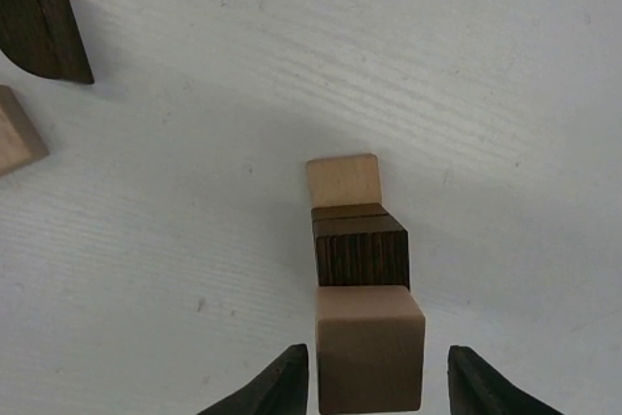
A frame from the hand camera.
If the jaws kept going straight ahead, would they pass within 2 cm of the wood block tower at pixel column 361, row 252? True or false?
true

Determine the axial distance between the fingertips and the wood block tower at pixel column 361, row 252. In cm, please. No need to be exact.
3 cm

